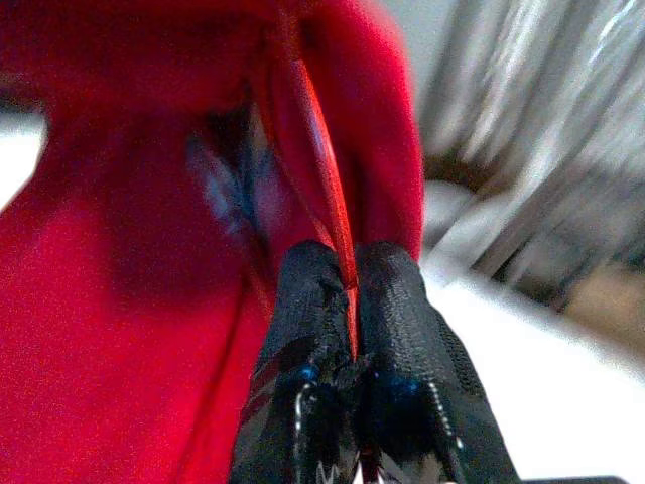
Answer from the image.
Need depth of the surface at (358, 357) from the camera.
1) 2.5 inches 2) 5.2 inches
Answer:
1) 2.5 inches
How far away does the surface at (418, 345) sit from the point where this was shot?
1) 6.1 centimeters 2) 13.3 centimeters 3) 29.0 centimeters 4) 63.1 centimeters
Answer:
1) 6.1 centimeters
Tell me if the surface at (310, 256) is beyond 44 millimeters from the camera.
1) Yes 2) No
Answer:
1) Yes
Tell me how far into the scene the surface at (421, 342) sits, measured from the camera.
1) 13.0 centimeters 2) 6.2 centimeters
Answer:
2) 6.2 centimeters
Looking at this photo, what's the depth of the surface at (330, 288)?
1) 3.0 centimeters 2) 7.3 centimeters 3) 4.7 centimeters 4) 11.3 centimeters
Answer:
2) 7.3 centimeters
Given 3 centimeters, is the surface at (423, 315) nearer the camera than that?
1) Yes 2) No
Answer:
2) No
